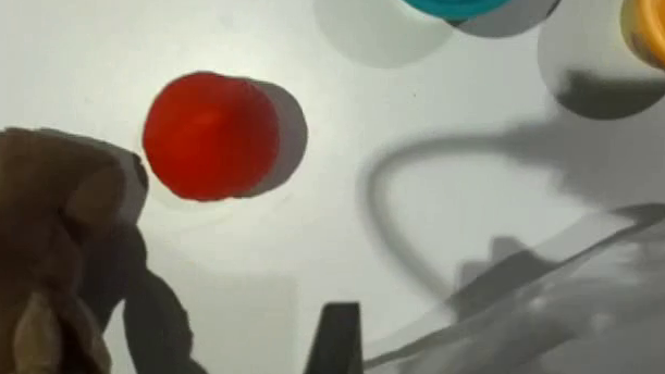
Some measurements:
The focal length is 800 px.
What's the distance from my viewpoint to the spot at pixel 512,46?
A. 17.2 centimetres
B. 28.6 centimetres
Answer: B.
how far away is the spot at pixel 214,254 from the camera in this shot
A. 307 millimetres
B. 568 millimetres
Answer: A.
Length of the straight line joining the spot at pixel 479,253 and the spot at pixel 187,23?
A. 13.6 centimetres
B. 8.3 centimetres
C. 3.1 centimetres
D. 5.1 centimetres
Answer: A.
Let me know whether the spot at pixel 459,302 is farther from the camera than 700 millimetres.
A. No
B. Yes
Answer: A.
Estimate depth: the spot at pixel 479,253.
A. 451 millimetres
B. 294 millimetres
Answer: B.
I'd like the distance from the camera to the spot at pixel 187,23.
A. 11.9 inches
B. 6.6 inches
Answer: A.
